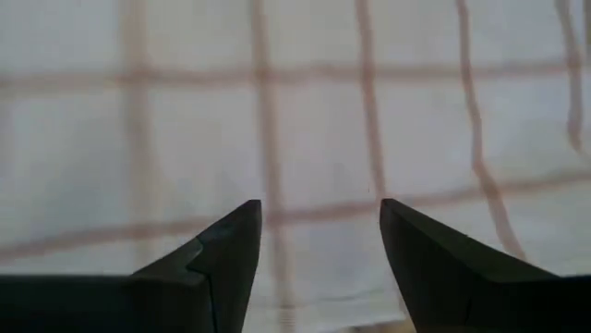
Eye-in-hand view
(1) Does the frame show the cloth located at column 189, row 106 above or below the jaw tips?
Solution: Above
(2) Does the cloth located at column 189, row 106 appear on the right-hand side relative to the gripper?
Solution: No
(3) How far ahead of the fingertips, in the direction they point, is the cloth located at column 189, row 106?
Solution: Roughly 0.053 meters
